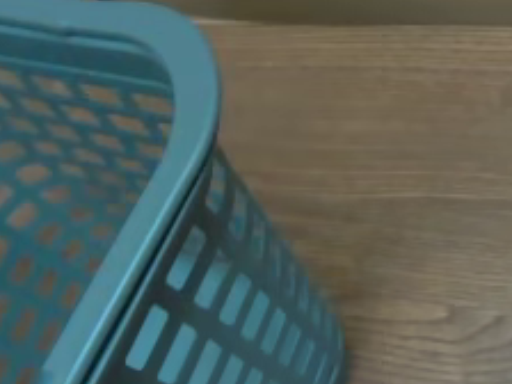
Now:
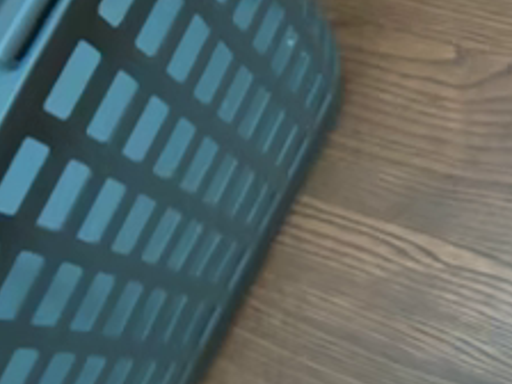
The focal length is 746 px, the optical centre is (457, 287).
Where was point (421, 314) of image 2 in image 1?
out of view
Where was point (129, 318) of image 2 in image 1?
out of view
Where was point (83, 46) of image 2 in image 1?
out of view
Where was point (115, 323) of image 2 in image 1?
out of view
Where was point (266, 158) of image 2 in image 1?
out of view
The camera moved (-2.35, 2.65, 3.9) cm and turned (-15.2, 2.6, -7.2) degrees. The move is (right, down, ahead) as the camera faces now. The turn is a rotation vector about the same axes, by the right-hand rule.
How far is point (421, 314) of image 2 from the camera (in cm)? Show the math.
Same point in image 1: out of view, so can't triangulate
Depth by eye ≈ 45.4 cm
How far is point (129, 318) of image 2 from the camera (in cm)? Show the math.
Same point in image 1: out of view, so can't triangulate
Depth by eye ≈ 33.7 cm
